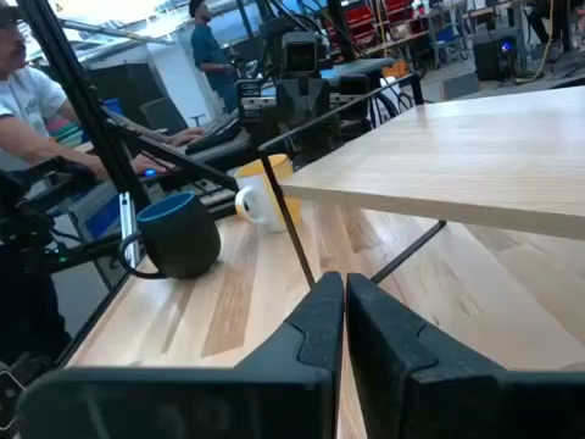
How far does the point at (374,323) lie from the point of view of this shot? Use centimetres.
7.3
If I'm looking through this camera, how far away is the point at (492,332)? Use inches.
11.4
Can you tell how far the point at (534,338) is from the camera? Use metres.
0.270
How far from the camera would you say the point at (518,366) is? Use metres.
0.255
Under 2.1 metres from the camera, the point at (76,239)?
Yes.
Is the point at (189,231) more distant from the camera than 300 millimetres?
Yes.
